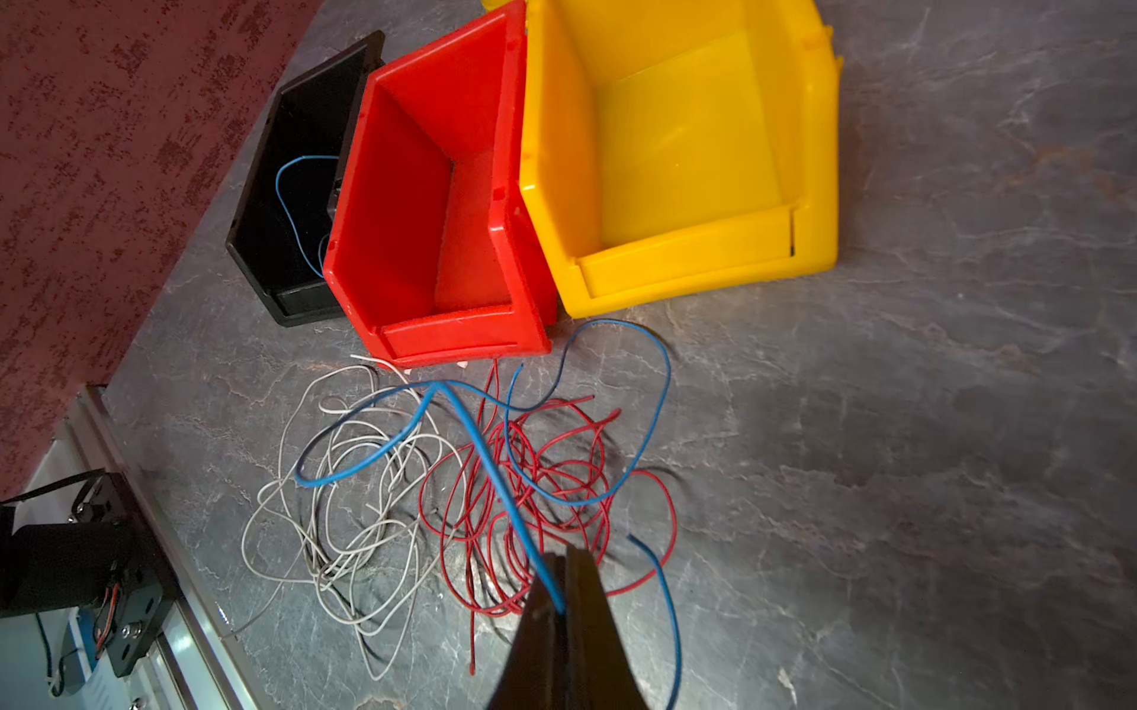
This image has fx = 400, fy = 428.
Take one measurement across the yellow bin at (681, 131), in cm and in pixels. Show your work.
Physical size ~ 12.4 cm
Edges: (521, 158), (837, 158)
Size in the image = 837 - 521 = 316 px
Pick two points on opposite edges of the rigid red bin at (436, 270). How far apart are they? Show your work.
Physical size ~ 18.3 cm
Edges: (414, 52), (449, 361)
Size in the image = sqrt((449 - 414)**2 + (361 - 52)**2) = 311 px
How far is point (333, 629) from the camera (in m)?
0.250
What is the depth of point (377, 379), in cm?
29.7
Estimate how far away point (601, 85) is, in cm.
27.4
